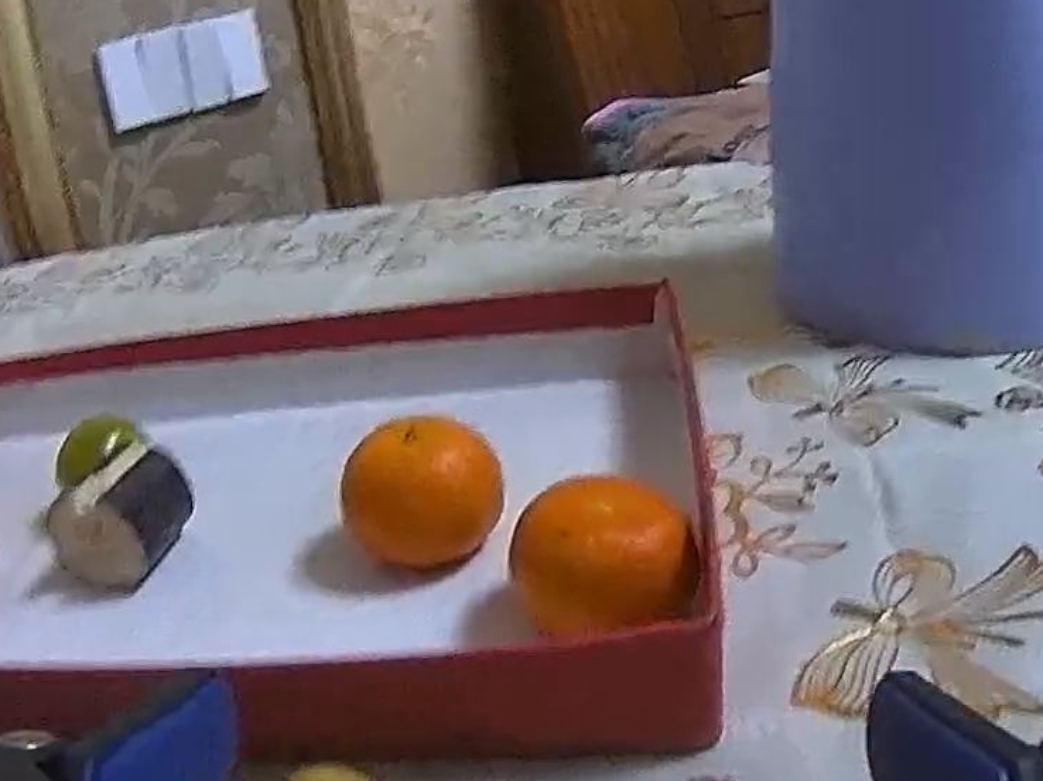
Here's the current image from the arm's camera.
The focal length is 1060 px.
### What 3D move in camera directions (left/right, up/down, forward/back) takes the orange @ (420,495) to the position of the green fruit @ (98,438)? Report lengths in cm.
11.5 centimetres left; 1.3 centimetres up; 5.6 centimetres forward

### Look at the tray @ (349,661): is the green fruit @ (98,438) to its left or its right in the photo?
left

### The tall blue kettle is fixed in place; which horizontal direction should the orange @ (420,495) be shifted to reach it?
right

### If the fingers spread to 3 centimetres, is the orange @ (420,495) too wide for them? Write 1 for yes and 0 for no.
1

